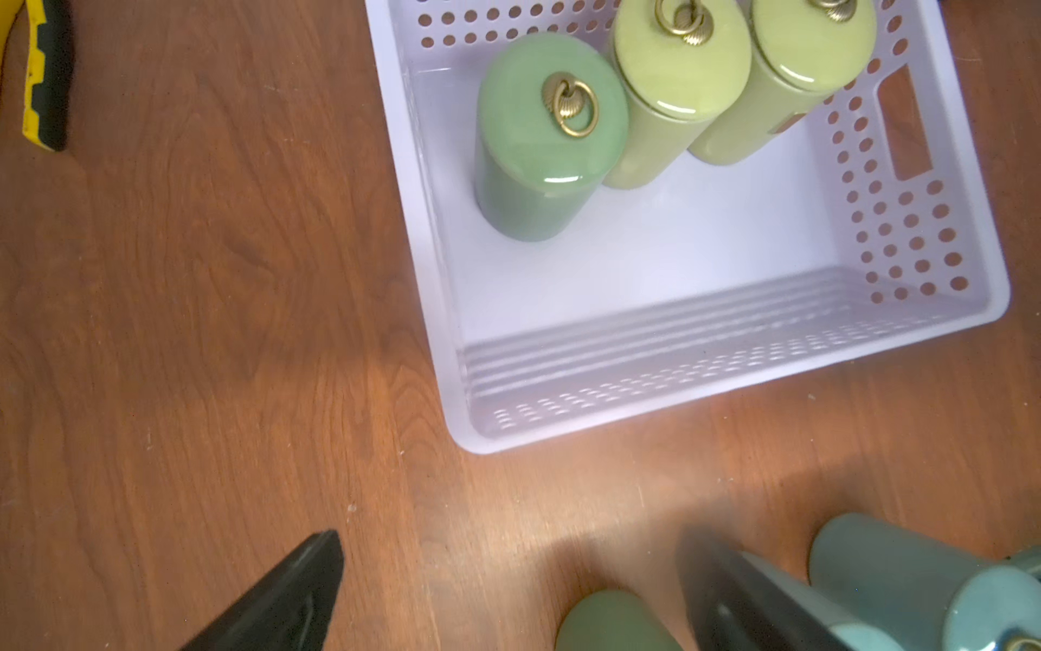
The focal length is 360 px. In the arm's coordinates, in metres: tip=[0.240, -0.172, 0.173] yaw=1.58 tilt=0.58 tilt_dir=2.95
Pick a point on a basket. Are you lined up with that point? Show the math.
Basket: at (713, 281)
Spot straight below the gripper: (484, 435)
Offset right in the picture ≈ 0.177 m
Offset up in the picture ≈ 0.105 m
Picture right, in the arm's axes = (cos(yaw), sin(yaw)) = (cos(1.58), sin(1.58)) = (-0.009, 1.000)
Picture up, in the arm's axes = (-sin(yaw), cos(yaw)) = (-1.000, -0.009)
Move = offset right · picture right + offset up · picture up = 0.177 · (-0.009, 1.000) + 0.105 · (-1.000, -0.009) = (-0.107, 0.176) m
New position = tip + move = (0.240, -0.172) + (-0.107, 0.176) = (0.133, 0.004) m
Length of the move = √((-0.107)² + 0.176²) = 0.206 m
Lined up (within 0.02 m)? 0.206 ≥ 0.02, so no
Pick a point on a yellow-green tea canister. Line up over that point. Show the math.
Yellow-green tea canister: at (681, 44)
Spot straight below the gripper: (484, 435)
Offset right in the picture ≈ 0.098 m
Offset up in the picture ≈ 0.200 m
Picture right, in the arm's axes = (cos(yaw), sin(yaw)) = (cos(1.58), sin(1.58)) = (-0.009, 1.000)
Picture up, in the arm's axes = (-sin(yaw), cos(yaw)) = (-1.000, -0.009)
Move = offset right · picture right + offset up · picture up = 0.098 · (-0.009, 1.000) + 0.200 · (-1.000, -0.009) = (-0.201, 0.096) m
New position = tip + move = (0.240, -0.172) + (-0.201, 0.096) = (0.039, -0.076) m
Length of the move = √((-0.201)² + 0.096²) = 0.223 m
Already lined up (within 0.02 m)? 0.223 ≥ 0.02, so no
